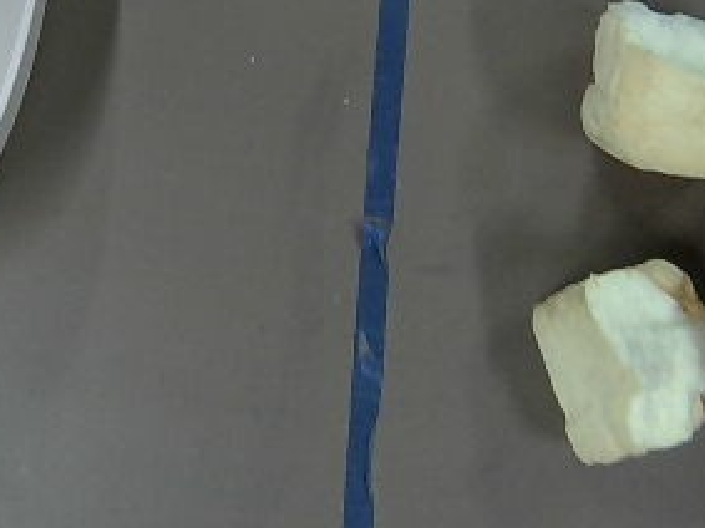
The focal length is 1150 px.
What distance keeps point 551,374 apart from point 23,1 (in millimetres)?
204

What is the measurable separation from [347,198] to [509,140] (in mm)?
56

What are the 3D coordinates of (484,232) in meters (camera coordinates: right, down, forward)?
(0.042, -0.010, 0.376)

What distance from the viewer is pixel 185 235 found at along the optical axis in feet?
1.207

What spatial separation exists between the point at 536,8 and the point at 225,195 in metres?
0.119

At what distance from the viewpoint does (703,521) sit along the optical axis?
1.236 ft

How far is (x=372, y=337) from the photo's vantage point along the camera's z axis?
1.222 feet

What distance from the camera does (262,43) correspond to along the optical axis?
372 mm

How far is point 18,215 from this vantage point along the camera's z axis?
362mm

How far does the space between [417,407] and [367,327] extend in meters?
0.029

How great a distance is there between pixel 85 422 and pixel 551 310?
149 millimetres

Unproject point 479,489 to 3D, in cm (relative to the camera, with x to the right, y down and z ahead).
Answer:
(3.9, 7.0, 37.4)

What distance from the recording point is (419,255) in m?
0.375

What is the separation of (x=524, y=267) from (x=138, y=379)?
0.128 metres

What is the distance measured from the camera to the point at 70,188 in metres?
0.364

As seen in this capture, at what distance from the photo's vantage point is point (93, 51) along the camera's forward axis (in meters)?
0.366

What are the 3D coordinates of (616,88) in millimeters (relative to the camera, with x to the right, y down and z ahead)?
(80, -54, 359)

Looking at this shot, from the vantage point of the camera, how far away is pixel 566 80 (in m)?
0.380

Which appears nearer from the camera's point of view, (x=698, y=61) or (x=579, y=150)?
(x=698, y=61)
